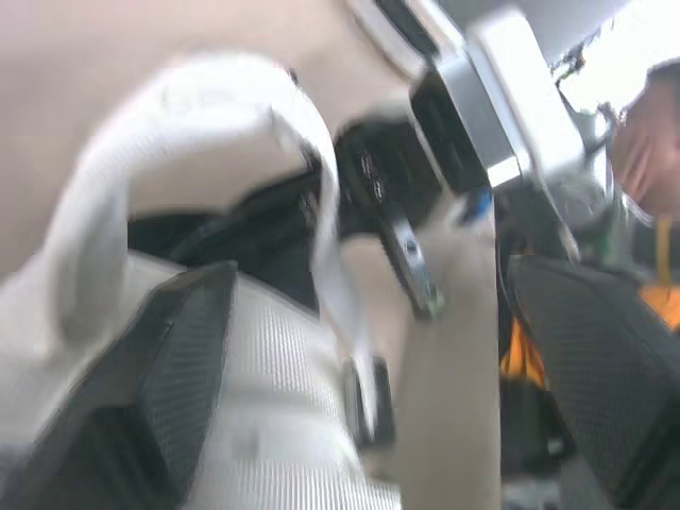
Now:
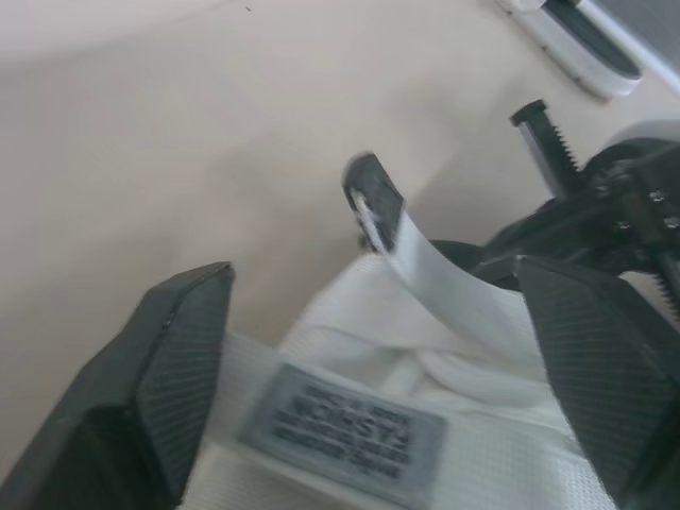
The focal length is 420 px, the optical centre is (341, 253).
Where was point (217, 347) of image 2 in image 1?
on the gripper
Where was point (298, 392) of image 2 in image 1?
out of view
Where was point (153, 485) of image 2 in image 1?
on the gripper
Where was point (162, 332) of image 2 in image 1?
on the gripper
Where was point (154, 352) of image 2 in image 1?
on the gripper
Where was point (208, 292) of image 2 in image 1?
on the gripper
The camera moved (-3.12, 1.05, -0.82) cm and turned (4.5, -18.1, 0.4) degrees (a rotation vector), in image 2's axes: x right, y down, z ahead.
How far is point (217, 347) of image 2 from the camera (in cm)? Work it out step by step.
Same point in image 1: it moves with the camera, so can't triangulate
Depth by eye ≈ 7.8 cm
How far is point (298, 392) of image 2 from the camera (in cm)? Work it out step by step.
Same point in image 1: out of view, so can't triangulate
Depth by eye ≈ 8.1 cm
